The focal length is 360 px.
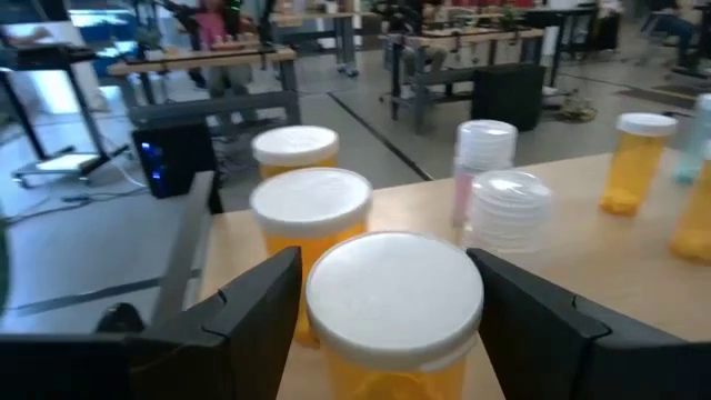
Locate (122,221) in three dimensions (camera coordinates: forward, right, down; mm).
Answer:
(2306, -1519, 121)

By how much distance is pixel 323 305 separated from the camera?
86 mm

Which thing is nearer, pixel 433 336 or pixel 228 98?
pixel 433 336

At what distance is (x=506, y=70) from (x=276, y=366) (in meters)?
3.649

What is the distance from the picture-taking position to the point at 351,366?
7.9cm

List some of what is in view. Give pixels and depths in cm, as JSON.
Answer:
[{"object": "orange bottle", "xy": [391, 317], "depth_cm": 8.2}]

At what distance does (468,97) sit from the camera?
3.618m

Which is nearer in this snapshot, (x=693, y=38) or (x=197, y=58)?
(x=197, y=58)

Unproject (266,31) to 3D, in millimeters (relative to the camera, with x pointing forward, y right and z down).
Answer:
(2979, -764, -1425)

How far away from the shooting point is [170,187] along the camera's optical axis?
2647 mm

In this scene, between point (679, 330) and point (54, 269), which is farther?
point (54, 269)

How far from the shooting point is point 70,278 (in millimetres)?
1822

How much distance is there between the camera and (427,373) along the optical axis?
7.7 cm

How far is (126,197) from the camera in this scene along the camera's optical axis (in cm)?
260.6

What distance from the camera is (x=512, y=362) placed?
0.267ft

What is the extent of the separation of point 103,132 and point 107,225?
1.795 meters

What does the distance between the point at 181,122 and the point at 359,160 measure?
4.584 feet

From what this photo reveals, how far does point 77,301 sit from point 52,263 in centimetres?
45.6
